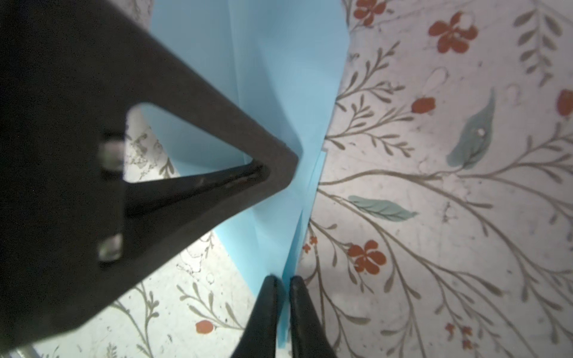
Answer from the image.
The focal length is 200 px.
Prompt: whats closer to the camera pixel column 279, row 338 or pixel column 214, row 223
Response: Pixel column 214, row 223

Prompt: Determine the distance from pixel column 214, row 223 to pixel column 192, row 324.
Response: 7.7 centimeters

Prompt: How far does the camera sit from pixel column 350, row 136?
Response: 9.1 centimeters

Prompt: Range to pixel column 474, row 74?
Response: 8.2 centimeters

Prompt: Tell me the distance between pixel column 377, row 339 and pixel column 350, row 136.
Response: 8.7 centimeters

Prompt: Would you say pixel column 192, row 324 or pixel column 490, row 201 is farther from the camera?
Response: Pixel column 192, row 324

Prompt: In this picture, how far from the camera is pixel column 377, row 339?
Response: 9.1 centimeters

